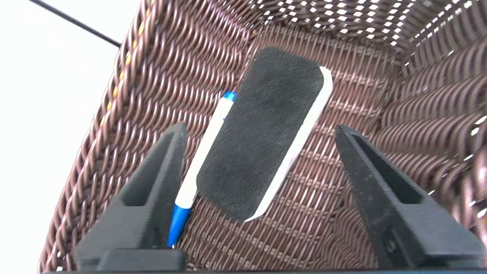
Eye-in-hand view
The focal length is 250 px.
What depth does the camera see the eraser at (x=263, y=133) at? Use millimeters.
175 mm

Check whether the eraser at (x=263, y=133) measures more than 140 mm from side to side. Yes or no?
no

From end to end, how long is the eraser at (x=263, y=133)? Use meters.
0.124 m

